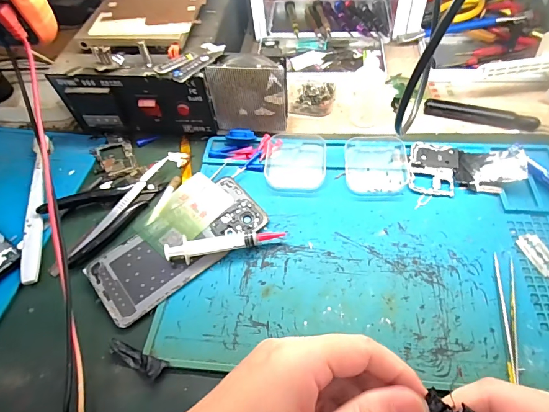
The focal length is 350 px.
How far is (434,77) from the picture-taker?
17.94 inches

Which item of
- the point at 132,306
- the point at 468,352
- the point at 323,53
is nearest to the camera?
the point at 468,352

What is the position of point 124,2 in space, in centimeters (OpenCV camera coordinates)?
(-16.8, -22.8, 40.5)

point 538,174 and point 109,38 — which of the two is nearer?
point 538,174

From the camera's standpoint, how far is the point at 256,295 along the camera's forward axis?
0.303 meters

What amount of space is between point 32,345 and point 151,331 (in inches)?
3.81

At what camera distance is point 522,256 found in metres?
0.299

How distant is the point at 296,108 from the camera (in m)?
0.440

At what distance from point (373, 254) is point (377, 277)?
0.022m

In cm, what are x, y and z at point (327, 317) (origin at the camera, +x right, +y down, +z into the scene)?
(4.4, 9.2, 28.6)

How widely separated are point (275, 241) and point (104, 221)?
0.169 m

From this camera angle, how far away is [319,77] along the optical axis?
0.472 metres

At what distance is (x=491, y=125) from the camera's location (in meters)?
0.397

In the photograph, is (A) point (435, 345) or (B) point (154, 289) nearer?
(A) point (435, 345)

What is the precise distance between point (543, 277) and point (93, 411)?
1.220ft

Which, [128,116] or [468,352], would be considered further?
[128,116]

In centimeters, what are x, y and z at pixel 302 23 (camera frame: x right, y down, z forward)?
(4.6, -29.8, 57.5)

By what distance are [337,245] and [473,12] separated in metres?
0.409

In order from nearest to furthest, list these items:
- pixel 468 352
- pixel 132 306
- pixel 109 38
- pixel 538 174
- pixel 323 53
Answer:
pixel 468 352
pixel 132 306
pixel 538 174
pixel 109 38
pixel 323 53

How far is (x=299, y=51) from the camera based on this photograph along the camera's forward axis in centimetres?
51.5

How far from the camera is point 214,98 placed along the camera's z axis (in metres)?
0.385

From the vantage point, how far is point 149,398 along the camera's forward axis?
0.264 m
